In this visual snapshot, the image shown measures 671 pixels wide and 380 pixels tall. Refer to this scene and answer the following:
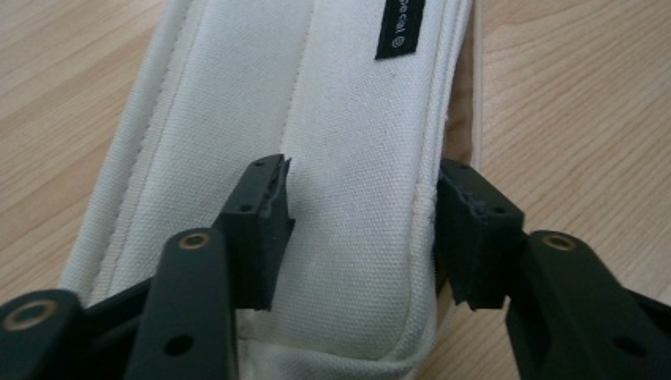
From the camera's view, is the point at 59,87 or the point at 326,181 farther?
the point at 59,87

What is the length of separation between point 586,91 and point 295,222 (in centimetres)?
12.5

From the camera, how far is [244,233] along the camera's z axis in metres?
0.075

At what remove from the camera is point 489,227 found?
0.070 m

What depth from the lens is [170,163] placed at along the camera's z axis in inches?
4.19

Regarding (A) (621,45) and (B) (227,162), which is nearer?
(B) (227,162)

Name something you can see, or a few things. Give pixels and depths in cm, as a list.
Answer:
- pouch (348, 119): 10.8 cm

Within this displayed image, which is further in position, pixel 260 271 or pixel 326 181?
pixel 326 181

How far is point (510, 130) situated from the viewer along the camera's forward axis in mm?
129

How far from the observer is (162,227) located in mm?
103

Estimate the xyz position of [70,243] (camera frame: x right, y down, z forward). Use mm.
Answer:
(-93, 19, 120)

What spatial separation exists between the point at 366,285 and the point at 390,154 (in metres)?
0.036

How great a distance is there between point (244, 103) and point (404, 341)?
0.093 m

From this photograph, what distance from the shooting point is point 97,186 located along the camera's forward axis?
0.345ft

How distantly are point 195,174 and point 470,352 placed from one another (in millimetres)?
103

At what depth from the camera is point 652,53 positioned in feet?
0.455

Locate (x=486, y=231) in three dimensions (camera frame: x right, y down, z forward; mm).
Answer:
(31, 9, 71)

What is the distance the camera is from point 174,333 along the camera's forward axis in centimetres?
5.2
